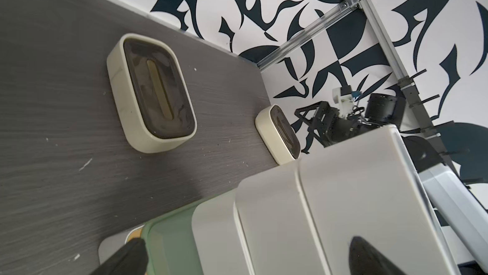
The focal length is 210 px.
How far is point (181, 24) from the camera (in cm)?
63.2
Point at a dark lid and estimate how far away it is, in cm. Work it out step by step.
Pixel: (160, 93)
Edges: (144, 42), (174, 137)
Span in pixels = √((174 - 144)² + (137 - 42)²) = 100 px
Real span ≈ 18.1 cm
Depth = focal length · real span / span in pixels = 210 · 18.1 / 100 = 38.0 cm
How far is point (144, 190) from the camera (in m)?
0.370
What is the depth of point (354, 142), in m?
0.133
